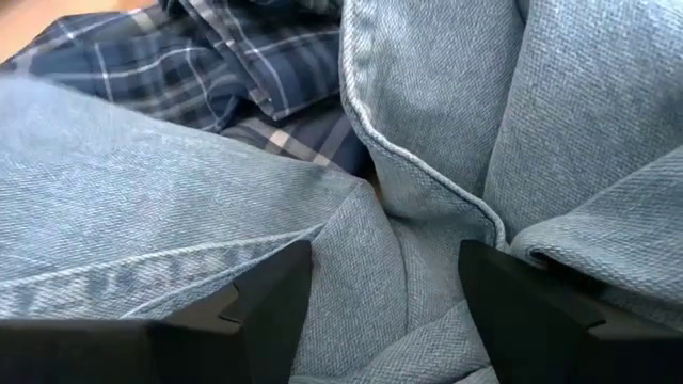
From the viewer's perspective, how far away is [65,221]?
4.23 inches

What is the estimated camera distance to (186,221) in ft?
0.372

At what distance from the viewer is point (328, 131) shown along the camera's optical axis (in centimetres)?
15.4

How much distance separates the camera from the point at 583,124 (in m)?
0.078

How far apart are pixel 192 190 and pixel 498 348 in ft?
0.343

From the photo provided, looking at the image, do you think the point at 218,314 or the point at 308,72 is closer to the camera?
the point at 218,314

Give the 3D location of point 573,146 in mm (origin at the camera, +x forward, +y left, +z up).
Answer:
(80, -54, 12)

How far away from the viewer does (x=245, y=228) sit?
0.385 feet

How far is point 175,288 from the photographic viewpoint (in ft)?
0.338

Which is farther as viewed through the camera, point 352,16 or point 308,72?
point 308,72

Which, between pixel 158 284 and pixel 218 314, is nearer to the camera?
pixel 218 314

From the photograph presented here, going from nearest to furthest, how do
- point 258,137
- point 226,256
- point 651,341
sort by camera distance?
point 651,341 → point 226,256 → point 258,137

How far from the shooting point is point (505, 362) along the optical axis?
0.078 m

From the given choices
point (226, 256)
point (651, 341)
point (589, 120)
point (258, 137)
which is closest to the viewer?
point (651, 341)

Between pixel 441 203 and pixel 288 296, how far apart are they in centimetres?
5.4

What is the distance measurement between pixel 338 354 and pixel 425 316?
30 mm

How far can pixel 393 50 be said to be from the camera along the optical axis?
10.4cm

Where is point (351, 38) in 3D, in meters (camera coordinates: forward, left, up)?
(0.100, -0.002, 0.046)

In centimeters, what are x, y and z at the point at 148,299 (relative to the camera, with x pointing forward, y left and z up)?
(10.1, 5.7, -3.0)

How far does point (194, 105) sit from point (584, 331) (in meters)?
0.160

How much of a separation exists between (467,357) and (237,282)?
0.216 ft

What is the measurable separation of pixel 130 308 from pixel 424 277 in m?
0.091

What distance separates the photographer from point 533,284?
0.070 m
